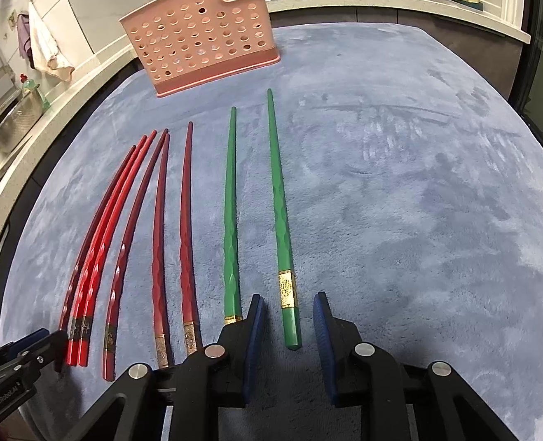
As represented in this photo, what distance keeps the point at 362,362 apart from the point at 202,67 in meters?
0.356

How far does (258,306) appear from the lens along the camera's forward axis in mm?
114

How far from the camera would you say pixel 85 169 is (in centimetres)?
27.2

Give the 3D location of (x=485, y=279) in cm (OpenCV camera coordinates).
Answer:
(11.8, 3.0, 10.1)

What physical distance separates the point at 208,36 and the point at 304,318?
0.326 meters

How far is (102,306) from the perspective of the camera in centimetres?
15.0

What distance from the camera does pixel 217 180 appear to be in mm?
187

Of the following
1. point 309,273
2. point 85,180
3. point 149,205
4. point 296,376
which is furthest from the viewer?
point 85,180

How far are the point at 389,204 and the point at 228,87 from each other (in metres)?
0.238

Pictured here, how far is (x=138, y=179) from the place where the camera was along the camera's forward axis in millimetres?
216

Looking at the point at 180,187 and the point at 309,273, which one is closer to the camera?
the point at 309,273

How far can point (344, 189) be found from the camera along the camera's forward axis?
155 mm

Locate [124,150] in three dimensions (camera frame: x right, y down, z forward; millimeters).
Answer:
(-176, -86, 260)

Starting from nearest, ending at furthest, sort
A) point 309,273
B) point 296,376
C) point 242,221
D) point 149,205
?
point 296,376 → point 309,273 → point 242,221 → point 149,205

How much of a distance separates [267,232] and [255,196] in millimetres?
30

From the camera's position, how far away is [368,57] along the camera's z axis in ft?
0.870

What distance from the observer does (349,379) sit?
0.210 feet

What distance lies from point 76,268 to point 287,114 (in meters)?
0.232

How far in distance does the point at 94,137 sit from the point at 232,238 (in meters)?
0.353

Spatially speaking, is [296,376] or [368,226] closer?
[296,376]

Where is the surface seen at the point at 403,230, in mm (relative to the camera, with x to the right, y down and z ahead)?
(74, 5, 130)

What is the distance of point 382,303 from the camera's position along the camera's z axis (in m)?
0.112
